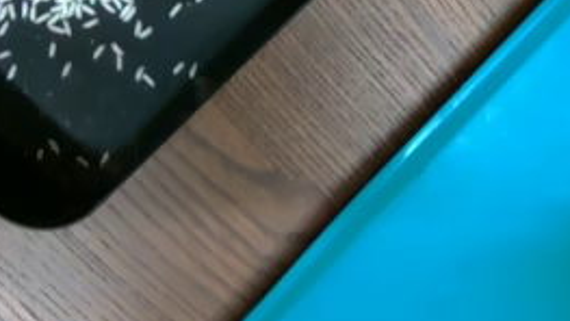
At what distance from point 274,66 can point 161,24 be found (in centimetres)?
4.7

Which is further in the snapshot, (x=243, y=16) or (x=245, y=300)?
(x=245, y=300)

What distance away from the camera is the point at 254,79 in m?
0.289

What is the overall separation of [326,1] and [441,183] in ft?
0.296

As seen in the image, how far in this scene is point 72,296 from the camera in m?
0.306

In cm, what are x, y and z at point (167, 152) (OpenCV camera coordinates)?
(-4.8, -0.3, 29.5)

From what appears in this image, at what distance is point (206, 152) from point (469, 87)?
11.0cm

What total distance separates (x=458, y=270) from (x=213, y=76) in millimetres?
134

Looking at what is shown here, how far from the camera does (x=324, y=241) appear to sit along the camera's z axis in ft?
0.956

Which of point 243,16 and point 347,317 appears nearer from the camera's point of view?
point 243,16

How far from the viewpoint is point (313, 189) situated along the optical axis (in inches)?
11.80

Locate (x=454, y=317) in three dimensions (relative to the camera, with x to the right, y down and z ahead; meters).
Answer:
(0.076, 0.070, 0.310)

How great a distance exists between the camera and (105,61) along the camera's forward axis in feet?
0.932

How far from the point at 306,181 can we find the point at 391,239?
0.045 meters

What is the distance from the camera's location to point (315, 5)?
0.284 m

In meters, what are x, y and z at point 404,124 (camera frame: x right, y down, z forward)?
(0.051, -0.015, 0.295)

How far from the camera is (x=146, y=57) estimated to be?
0.284 metres

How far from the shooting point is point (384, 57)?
0.947 feet

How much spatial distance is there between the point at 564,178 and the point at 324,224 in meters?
0.106

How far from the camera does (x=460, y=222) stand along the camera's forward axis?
0.301m
